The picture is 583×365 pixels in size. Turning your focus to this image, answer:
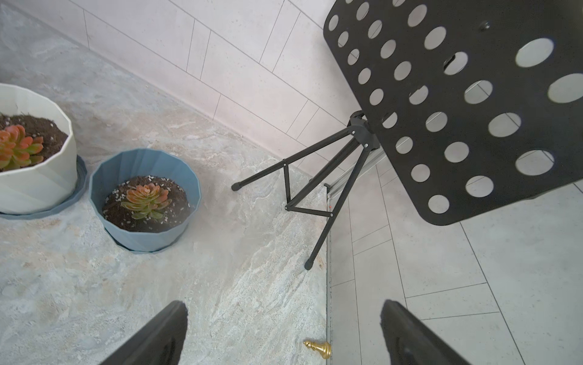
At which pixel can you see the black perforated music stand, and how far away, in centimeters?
[457,104], 23.9 centimeters

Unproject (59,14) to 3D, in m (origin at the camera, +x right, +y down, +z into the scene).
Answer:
(-0.504, -0.380, 0.461)

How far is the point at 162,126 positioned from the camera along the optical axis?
516 mm

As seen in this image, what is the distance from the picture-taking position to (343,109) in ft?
1.836

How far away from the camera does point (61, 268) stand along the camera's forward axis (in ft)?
1.004

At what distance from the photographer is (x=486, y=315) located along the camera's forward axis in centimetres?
29.1

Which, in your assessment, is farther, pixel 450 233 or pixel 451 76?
pixel 450 233

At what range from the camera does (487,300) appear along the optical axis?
0.296m

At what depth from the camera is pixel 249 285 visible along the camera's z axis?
430 mm

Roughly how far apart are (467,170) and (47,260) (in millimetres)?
579

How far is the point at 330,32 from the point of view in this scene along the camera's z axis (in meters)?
0.382

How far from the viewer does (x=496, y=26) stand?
212mm

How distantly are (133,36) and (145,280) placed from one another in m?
0.518

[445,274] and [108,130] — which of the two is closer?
[445,274]

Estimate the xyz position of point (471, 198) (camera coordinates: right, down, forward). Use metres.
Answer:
(0.216, 0.005, 0.233)

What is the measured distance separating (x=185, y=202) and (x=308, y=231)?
33.8 cm

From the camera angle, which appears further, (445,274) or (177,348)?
(445,274)

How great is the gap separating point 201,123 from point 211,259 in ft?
1.202
